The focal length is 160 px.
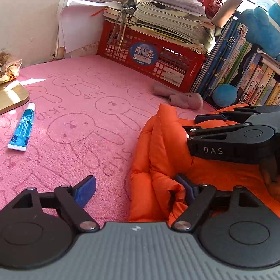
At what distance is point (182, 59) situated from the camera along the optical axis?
1.386 ft

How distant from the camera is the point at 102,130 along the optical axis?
0.754 ft

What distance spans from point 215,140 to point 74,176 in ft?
0.472

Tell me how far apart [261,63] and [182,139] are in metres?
0.453

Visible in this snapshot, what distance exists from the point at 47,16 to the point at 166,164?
46.3cm

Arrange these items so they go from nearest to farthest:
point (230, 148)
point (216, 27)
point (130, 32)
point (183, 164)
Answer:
1. point (230, 148)
2. point (183, 164)
3. point (216, 27)
4. point (130, 32)

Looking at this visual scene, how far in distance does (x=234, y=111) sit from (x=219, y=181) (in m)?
0.128

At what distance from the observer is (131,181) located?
0.533ft

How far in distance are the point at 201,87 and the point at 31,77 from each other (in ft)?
1.528

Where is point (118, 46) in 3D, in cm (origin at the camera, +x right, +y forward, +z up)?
(-7.5, 49.5, 32.8)

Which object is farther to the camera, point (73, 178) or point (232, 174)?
point (73, 178)

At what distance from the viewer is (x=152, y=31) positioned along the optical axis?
352 mm

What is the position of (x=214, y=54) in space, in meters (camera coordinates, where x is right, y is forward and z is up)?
(0.217, 0.386, 0.250)

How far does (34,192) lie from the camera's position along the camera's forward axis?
0.081 m

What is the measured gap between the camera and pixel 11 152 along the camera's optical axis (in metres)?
0.147

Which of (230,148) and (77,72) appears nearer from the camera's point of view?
(230,148)

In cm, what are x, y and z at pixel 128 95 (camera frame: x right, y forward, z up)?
(-2.4, 34.1, 9.7)

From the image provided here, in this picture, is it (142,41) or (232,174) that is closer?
(232,174)

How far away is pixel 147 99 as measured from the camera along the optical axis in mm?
353

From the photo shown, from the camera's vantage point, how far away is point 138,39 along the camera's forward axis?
1.480ft

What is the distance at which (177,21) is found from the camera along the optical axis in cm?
33.5

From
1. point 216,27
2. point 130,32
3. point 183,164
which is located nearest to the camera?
point 183,164

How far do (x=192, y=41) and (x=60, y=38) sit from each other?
37.9 cm
